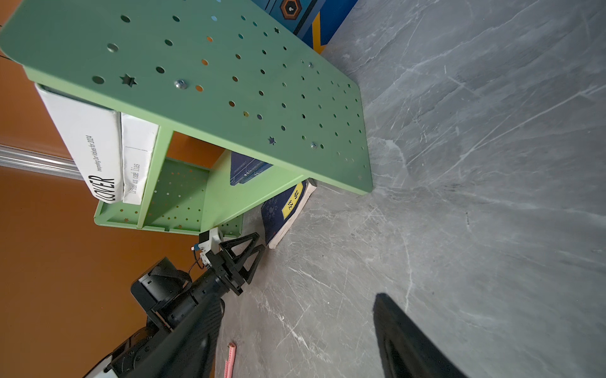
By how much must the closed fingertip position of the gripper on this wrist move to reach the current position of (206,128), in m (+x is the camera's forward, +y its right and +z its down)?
(0.087, -0.075, -0.094)

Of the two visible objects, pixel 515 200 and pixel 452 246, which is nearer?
pixel 515 200

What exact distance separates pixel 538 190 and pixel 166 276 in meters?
0.490

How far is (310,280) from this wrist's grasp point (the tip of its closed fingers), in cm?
31.6

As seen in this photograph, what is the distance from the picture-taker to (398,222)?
0.279 meters

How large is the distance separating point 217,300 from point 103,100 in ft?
0.487

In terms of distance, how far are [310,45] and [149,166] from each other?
18.20 inches

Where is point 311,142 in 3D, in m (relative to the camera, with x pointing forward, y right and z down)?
(0.261, 0.019, -0.047)

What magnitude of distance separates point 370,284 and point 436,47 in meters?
0.315

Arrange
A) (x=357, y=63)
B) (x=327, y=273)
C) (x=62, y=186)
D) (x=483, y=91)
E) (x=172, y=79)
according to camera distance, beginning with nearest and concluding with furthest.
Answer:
(x=172, y=79)
(x=483, y=91)
(x=327, y=273)
(x=357, y=63)
(x=62, y=186)

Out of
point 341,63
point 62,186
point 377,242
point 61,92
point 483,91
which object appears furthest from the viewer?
point 62,186

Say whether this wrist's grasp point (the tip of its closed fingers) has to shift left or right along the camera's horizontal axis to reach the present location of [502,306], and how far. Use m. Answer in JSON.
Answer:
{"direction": "right", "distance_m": 0.184}

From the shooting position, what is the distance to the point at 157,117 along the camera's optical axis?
16.2cm

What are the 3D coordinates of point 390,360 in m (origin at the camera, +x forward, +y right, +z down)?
(0.081, 0.036, 0.064)

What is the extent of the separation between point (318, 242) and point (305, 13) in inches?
18.23

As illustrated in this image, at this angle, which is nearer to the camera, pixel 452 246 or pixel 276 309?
pixel 452 246

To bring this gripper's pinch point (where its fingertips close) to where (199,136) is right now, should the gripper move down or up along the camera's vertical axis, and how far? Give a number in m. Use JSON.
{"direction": "up", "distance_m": 0.088}

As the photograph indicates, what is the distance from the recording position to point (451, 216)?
0.762 feet

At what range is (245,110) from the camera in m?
0.213

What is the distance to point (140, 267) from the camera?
71.1cm

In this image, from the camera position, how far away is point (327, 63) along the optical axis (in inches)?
13.54

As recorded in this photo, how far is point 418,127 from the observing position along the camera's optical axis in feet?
0.929

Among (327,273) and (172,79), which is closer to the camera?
(172,79)

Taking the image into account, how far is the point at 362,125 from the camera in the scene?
35.5 centimetres

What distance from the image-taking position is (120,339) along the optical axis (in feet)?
2.003

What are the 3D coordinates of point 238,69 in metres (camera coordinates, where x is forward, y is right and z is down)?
(0.223, -0.060, -0.112)

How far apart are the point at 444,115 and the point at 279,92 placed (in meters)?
0.204
